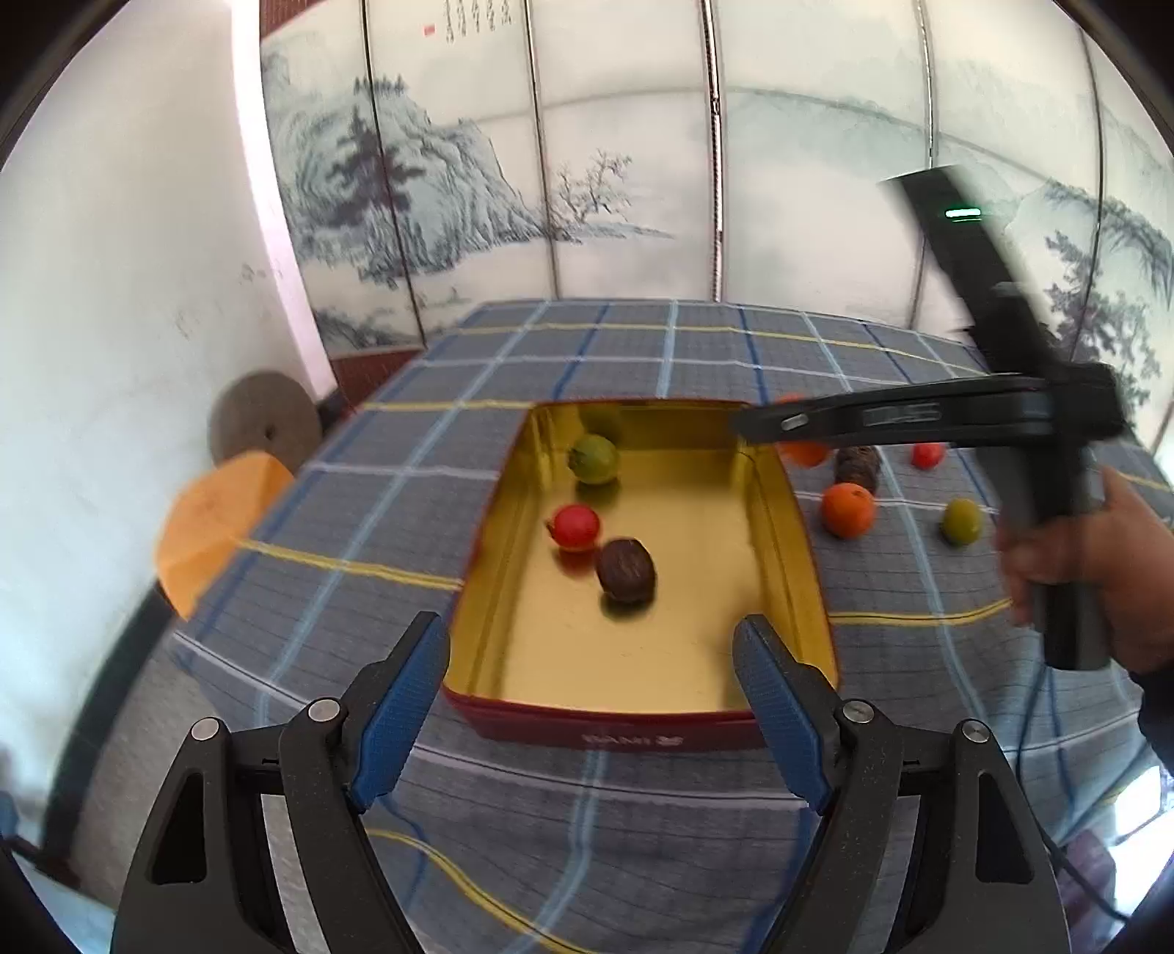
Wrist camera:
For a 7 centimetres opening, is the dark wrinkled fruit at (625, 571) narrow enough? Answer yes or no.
Yes.
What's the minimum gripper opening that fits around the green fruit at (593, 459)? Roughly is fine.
4 centimetres.
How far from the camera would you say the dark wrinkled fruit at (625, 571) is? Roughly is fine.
25 centimetres.
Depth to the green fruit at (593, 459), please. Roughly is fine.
32 centimetres.
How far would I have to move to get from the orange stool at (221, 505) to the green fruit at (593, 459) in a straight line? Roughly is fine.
75 centimetres.
